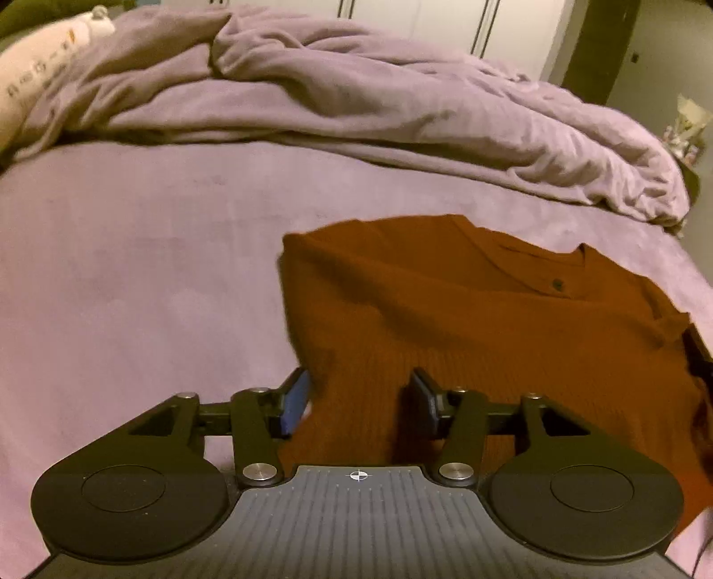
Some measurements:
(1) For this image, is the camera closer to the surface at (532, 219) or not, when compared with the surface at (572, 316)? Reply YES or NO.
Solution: NO
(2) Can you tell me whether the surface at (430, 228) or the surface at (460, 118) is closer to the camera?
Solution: surface at (430, 228)
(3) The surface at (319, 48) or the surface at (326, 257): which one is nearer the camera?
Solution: surface at (326, 257)
